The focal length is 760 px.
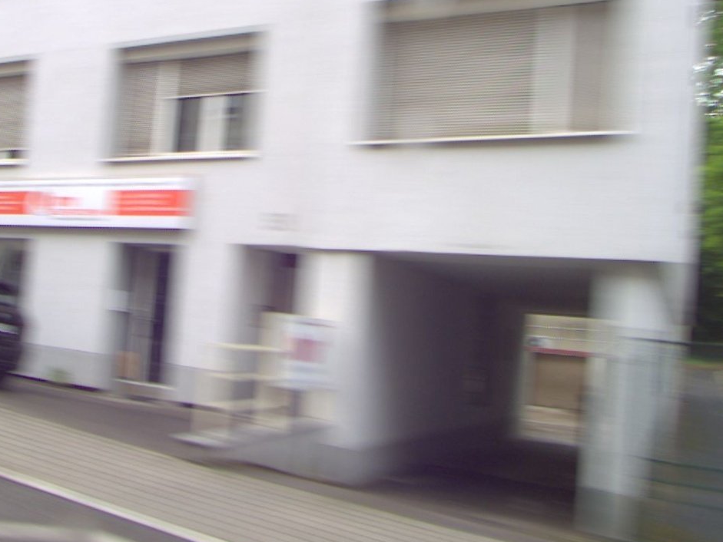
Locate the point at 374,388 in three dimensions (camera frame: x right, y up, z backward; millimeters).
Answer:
(157, -1570, -10597)

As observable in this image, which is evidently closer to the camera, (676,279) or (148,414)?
(148,414)

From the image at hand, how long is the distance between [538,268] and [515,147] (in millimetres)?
2090

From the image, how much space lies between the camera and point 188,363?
36.6ft

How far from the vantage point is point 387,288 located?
10920 millimetres

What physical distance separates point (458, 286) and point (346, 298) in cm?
485

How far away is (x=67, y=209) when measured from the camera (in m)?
12.1

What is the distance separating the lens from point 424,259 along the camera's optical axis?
10.7m

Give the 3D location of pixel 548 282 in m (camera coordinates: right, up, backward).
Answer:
(2.94, -0.20, -12.96)

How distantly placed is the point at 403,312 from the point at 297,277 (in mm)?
1694

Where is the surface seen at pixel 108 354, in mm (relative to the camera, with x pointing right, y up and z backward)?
(-4063, -1300, -11749)

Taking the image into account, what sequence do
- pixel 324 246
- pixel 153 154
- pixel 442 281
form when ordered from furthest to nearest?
pixel 442 281, pixel 153 154, pixel 324 246

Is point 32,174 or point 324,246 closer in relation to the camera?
point 324,246

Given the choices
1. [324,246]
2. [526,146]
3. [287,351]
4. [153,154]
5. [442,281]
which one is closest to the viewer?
[287,351]

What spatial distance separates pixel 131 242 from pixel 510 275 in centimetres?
592

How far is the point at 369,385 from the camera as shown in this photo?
1048cm

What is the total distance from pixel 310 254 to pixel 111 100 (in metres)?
4.19

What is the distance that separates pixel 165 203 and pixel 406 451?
5317mm

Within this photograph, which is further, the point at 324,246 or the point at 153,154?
the point at 153,154

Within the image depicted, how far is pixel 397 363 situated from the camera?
11562mm

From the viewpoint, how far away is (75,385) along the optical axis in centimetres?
1197

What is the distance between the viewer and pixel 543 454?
17.1 m

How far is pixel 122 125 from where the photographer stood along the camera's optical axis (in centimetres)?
1239
